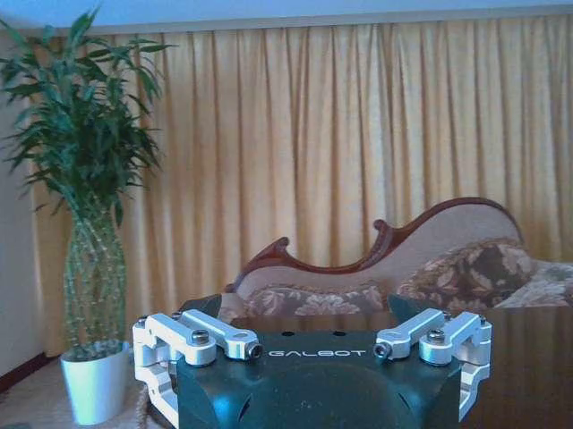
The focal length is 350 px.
which one is more distant point <197, 116> or point <296, 294> point <197, 116>
Depth-wise, how much farther is point <429, 105> than point <508, 230>? 0.58 metres
Is point <330, 258> nearer than 5 metres to the camera or not? (yes/no) yes
depth from camera for point <515, 167> 2.55 metres
Between point <515, 167> and point <429, 105>, how far is it? 0.77 metres
Could you work out the distance between point <197, 116> and point <108, 55>? 0.64 metres
How far off is point <108, 55> from whoever took this picture? 2.15 metres
